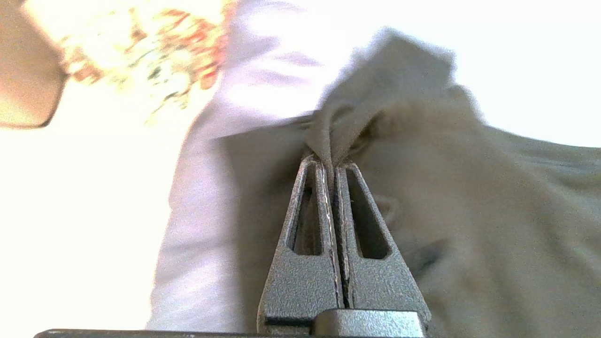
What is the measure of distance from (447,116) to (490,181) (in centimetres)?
4.7

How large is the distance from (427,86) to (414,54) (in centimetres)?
2.7

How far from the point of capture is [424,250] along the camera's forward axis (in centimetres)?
16.3

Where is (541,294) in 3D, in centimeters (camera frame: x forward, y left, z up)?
(16.4, -13.0, -6.6)

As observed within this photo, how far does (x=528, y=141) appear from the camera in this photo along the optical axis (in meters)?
0.200

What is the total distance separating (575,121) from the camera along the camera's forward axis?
22.4 cm

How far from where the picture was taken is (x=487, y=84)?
218mm

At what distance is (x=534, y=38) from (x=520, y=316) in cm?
21.9

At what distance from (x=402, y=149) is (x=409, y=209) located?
0.035 meters

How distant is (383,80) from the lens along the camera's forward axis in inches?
7.44

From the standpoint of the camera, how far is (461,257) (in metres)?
0.162

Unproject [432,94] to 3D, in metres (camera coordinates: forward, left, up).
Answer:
(0.192, -0.082, 0.050)

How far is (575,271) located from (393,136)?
126mm

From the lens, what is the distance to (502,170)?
0.184 metres

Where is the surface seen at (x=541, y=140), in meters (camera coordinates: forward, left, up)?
(0.211, -0.167, 0.023)

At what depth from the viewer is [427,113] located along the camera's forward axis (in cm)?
18.6

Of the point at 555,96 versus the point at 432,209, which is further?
the point at 555,96

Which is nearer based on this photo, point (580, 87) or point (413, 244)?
point (413, 244)

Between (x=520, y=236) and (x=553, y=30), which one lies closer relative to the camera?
(x=520, y=236)

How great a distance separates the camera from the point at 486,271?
163 millimetres

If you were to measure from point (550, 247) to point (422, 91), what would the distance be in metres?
0.118
